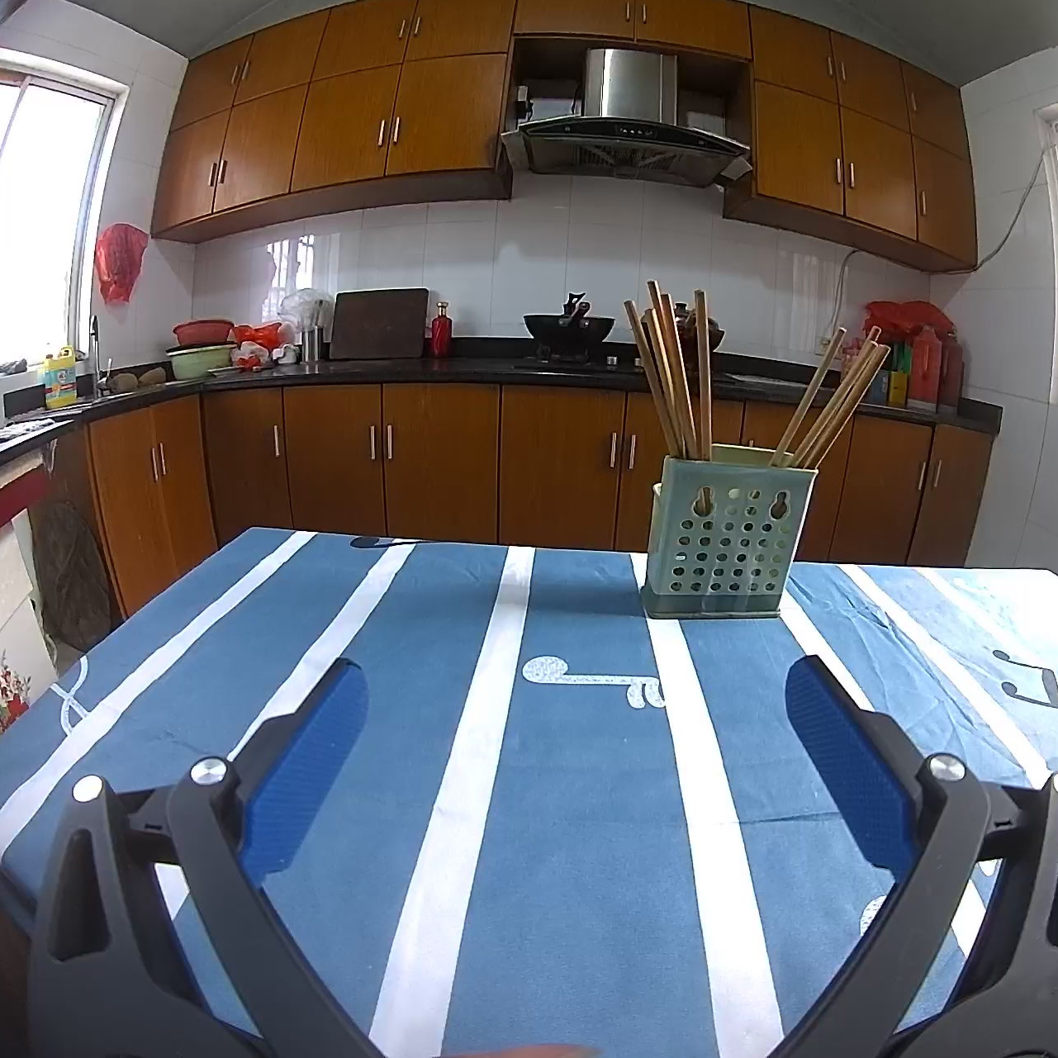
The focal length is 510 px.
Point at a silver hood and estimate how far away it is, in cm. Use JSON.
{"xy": [623, 131], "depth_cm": 133.6}
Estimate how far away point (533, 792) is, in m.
0.25
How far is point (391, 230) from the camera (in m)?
1.82
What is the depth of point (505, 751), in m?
0.28
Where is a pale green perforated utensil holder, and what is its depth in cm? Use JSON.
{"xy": [725, 526], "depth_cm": 41.7}
